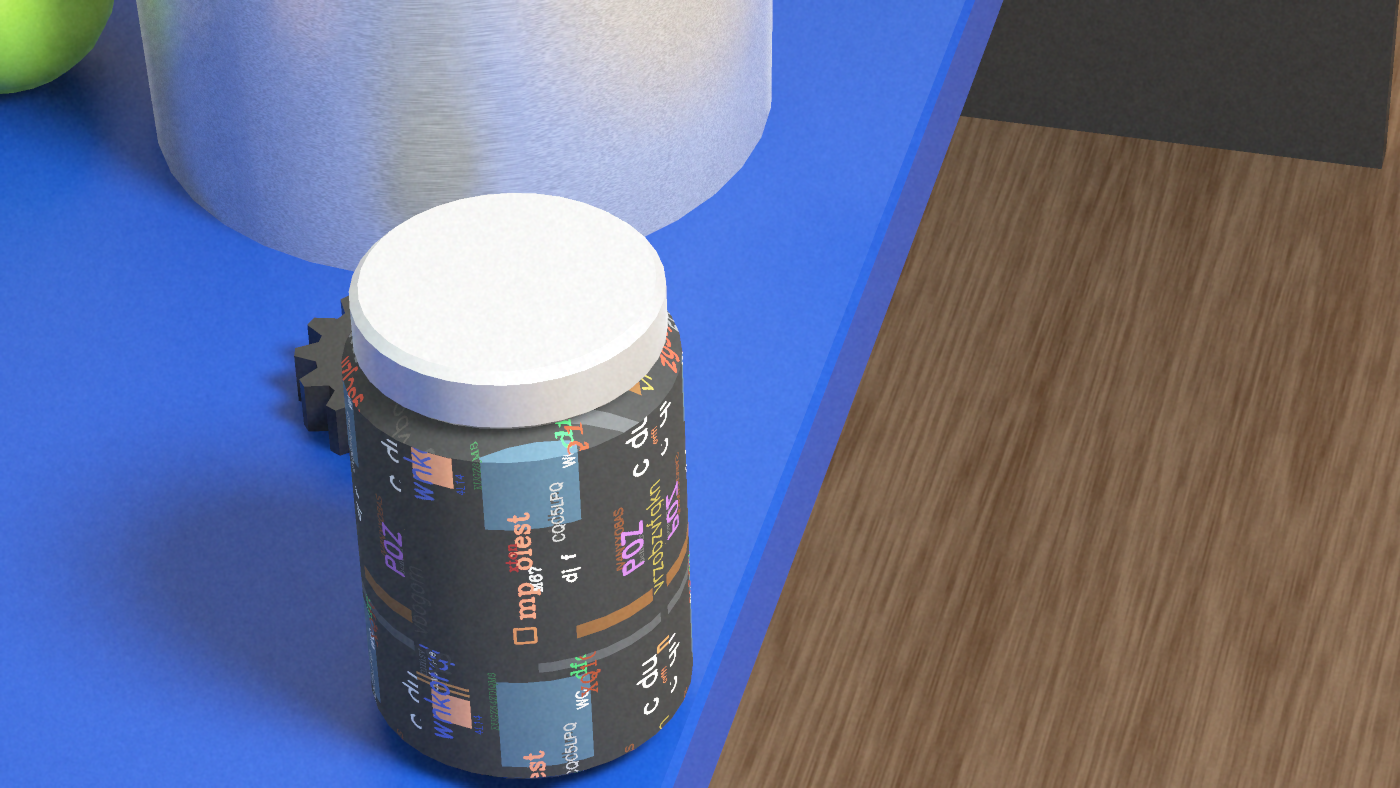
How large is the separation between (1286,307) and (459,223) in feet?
5.479

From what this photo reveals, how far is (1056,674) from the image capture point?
2322mm

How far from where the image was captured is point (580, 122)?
1098 mm

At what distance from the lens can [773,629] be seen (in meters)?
2.356

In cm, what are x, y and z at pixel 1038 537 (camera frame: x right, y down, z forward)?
(18.4, 7.8, 241.0)

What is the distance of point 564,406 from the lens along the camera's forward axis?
90.9 centimetres

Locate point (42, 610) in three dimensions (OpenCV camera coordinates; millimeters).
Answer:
(-152, 50, 1023)

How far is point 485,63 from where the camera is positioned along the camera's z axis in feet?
3.540

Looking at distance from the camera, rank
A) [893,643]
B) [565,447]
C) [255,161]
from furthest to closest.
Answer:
[893,643]
[255,161]
[565,447]

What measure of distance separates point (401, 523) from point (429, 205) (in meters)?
0.188

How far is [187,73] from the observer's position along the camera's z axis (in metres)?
1.118

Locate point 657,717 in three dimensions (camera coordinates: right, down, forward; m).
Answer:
(-0.009, 0.071, 0.974)

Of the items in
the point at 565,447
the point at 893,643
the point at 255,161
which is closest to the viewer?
the point at 565,447

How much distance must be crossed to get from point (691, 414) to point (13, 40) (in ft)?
0.718

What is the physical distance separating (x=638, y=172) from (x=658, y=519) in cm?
19.4

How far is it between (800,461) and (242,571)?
0.450 feet

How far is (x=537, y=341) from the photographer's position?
35.83 inches

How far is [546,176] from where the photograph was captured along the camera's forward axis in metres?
1.105

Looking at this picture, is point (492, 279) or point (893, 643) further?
point (893, 643)

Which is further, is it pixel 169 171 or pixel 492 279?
pixel 169 171

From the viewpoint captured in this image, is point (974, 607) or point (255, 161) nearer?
point (255, 161)

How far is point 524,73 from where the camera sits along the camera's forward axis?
3.553 ft

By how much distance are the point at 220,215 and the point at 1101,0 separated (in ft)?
5.134
